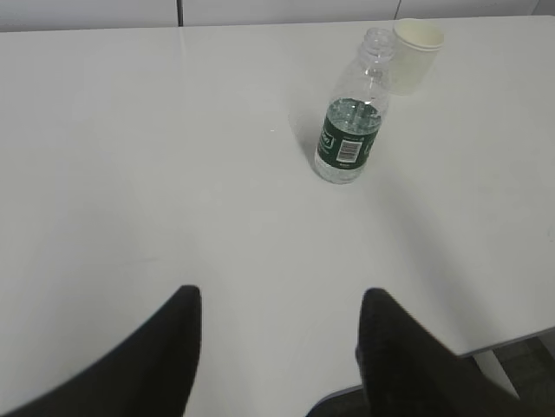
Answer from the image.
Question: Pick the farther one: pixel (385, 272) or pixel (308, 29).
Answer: pixel (308, 29)

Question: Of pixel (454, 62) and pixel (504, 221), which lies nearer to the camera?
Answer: pixel (504, 221)

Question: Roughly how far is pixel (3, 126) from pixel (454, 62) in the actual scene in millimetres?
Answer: 621

